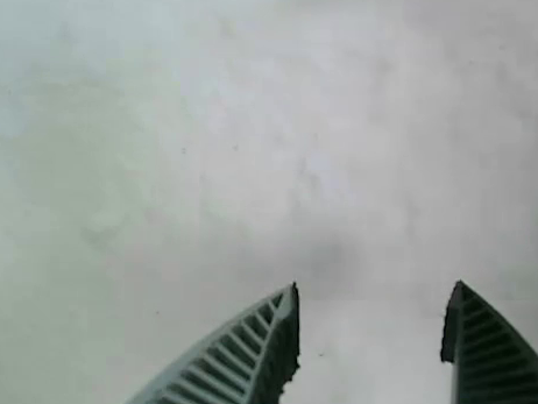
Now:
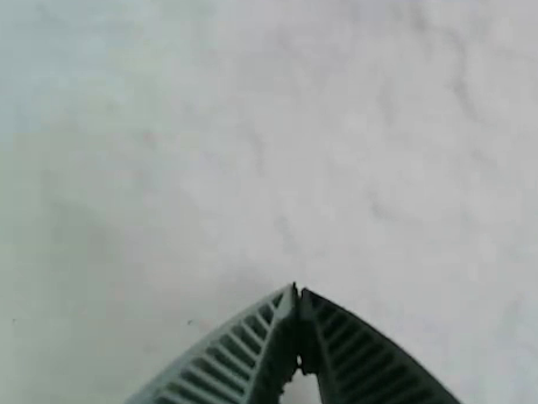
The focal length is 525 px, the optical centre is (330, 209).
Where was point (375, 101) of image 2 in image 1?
[525, 202]
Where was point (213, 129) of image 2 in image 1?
[368, 187]
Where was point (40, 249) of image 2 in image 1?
[187, 256]
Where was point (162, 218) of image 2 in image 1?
[307, 256]
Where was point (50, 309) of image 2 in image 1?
[190, 312]
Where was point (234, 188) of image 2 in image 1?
[378, 246]
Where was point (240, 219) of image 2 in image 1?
[379, 276]
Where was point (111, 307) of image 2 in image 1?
hidden
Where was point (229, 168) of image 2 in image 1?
[377, 227]
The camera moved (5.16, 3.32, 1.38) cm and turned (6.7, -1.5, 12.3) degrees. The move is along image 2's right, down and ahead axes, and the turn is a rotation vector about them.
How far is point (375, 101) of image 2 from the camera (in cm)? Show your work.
In image 1: (525, 202)
Lens distortion: small
Without the rotation = (525, 202) rotated by (-6.7, 1.5, -12.3) degrees = (541, 220)
Shift in x = 541 - 375 = 166 px
Pixels from centre = 541 - 330 = 211 px
Depth = (focal length * move right - pixels from centre * move ahead) / shift = (525 * 5.16 - 211 * 1.38) / 166 = (2709 - 291.18) / 166 = 2417.82 / 166 = 14.6 cm
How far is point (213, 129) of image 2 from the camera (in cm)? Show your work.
In image 1: (368, 187)
Lens distortion: small
Without the rotation = (368, 187) rotated by (-6.7, 1.5, -12.3) degrees = (383, 239)
Shift in x = 383 - 213 = 170 px
Pixels from centre = 383 - 330 = 53 px
Depth = (focal length * move right - pixels from centre * move ahead) / shift = (525 * 5.16 - 53 * 1.38) / 170 = (2709 - 73.14) / 170 = 2635.86 / 170 = 15.5 cm
